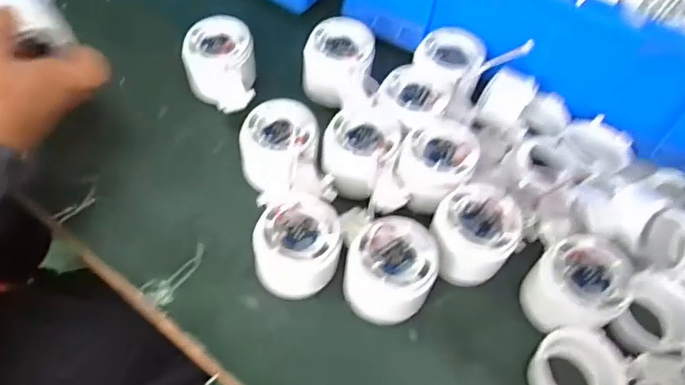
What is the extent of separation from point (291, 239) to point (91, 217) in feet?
0.56

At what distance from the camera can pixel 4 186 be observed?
1.014 ft

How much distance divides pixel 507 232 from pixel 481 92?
0.16 metres

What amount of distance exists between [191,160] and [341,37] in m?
0.17

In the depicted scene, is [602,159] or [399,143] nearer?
[399,143]

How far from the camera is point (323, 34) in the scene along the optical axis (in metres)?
0.48

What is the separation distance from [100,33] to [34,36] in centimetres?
13.1

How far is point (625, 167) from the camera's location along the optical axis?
468 millimetres

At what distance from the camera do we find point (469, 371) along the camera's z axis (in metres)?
0.39

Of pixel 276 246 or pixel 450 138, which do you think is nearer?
pixel 276 246

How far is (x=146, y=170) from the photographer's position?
457 mm

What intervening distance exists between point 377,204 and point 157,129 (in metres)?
0.21

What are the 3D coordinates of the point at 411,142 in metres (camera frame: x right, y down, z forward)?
(0.053, -0.039, 0.431)

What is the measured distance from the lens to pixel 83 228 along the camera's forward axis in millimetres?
418

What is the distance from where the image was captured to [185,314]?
38.4cm

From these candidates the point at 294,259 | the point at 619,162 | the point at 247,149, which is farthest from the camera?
the point at 619,162

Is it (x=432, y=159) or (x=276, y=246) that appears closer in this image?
(x=276, y=246)

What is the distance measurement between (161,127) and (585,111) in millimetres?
368

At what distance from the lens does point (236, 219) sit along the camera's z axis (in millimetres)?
437

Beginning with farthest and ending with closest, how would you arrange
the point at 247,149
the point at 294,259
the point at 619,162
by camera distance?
the point at 619,162 > the point at 247,149 > the point at 294,259

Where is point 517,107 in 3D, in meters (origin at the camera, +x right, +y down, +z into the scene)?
(0.144, -0.071, 0.467)

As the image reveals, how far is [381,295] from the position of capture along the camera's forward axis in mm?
372

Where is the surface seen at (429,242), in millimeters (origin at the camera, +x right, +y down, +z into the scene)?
(58, 34, 381)
